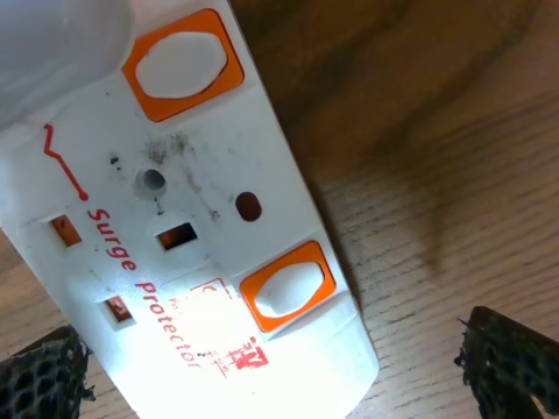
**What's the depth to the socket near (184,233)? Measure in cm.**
Estimated at 8.1 cm.

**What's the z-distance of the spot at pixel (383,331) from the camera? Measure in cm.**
Roughly 12.2 cm from the viewpoint.

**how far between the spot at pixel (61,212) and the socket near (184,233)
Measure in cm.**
My estimate is 2.6 cm.

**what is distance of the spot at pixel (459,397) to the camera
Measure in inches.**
5.2 in or so.

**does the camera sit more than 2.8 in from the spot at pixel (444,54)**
yep

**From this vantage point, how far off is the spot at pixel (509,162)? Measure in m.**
It's roughly 0.105 m from the lens.

